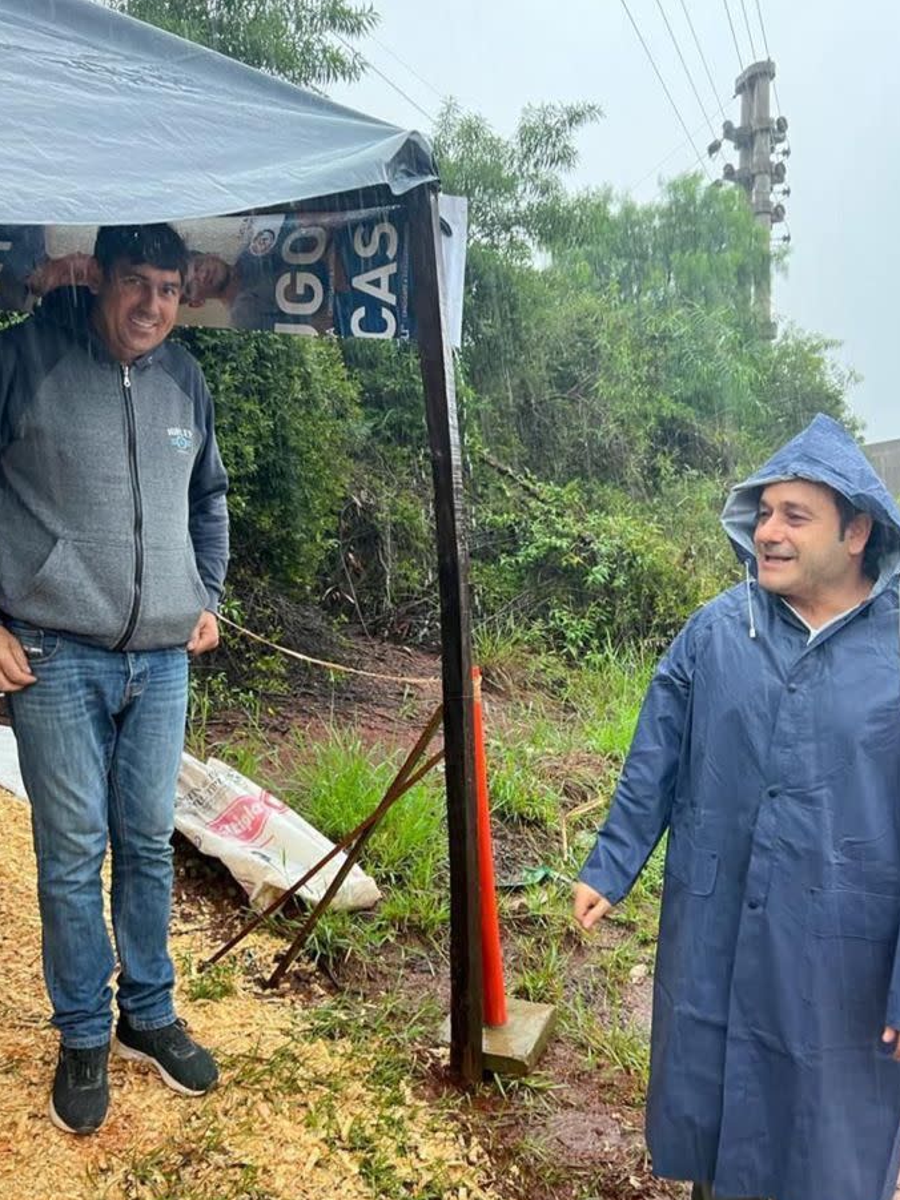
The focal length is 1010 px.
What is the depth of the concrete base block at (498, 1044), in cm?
294.7
